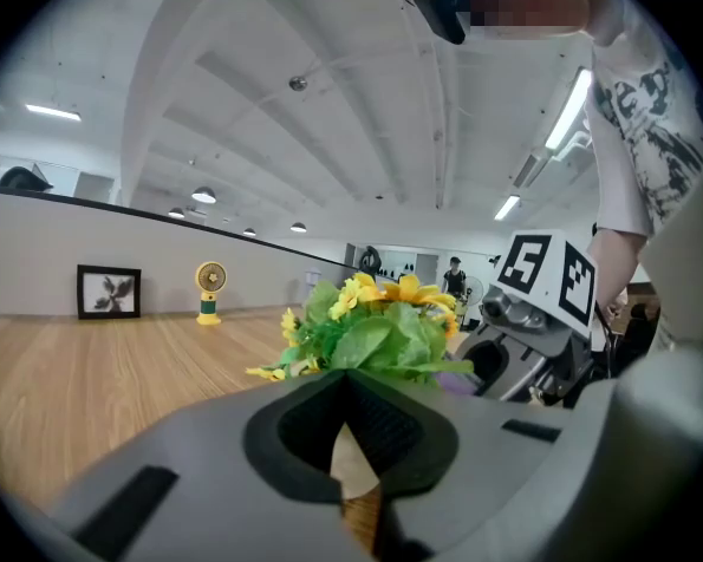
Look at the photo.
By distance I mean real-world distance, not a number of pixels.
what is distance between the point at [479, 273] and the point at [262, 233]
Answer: 22.8 feet
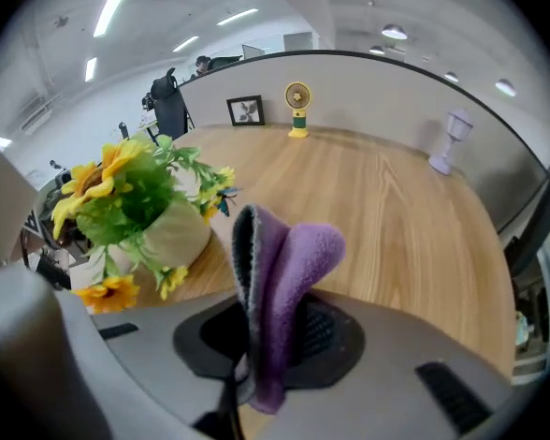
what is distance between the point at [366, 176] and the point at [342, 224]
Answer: 0.5 feet
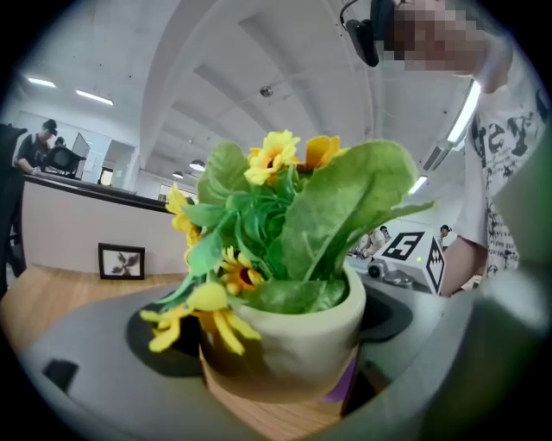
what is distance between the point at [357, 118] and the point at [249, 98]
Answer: 7.6 feet
